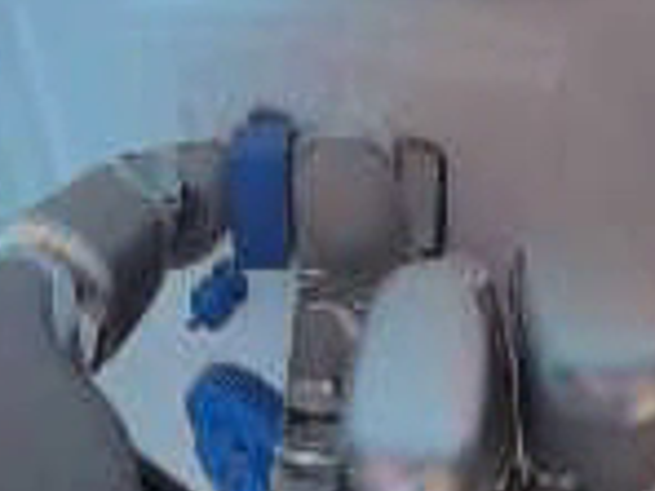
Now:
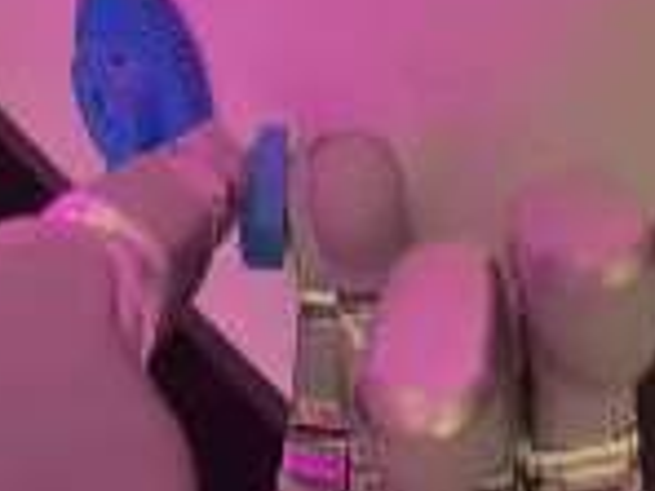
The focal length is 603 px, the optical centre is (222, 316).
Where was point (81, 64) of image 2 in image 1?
[203, 446]
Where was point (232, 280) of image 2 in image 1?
out of view
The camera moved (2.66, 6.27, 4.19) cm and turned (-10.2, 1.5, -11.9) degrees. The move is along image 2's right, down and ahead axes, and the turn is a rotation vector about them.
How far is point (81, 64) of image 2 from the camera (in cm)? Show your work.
Same point in image 1: (203, 446)
Lens distortion: too large to triangulate
Depth by eye: about 18.5 cm
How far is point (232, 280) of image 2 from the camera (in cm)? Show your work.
Same point in image 1: out of view, so can't triangulate
Depth by eye: about 21.3 cm
